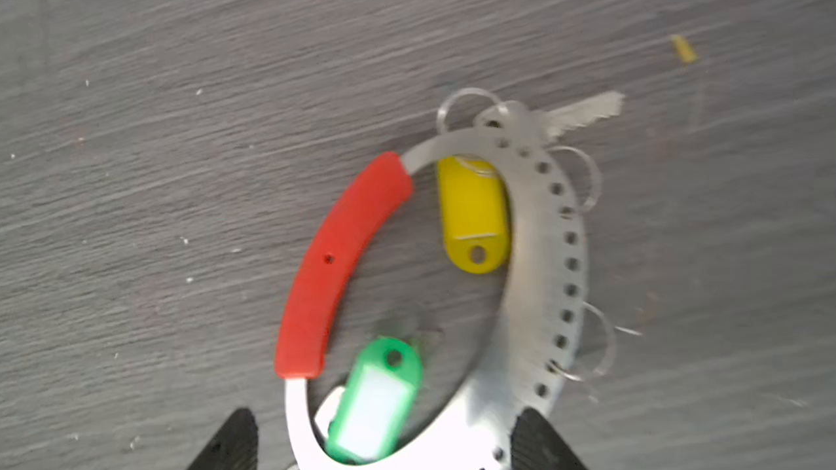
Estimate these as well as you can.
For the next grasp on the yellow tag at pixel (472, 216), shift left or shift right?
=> right
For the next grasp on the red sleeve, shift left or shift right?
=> left
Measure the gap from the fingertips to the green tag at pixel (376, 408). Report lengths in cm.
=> 5.8
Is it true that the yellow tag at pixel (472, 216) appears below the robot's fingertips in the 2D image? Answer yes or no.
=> No
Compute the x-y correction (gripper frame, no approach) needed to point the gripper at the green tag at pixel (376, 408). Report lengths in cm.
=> 0.2 left, 4.3 down
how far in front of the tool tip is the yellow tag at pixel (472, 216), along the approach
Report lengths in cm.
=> 7.4
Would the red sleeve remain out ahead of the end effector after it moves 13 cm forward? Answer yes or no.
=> No
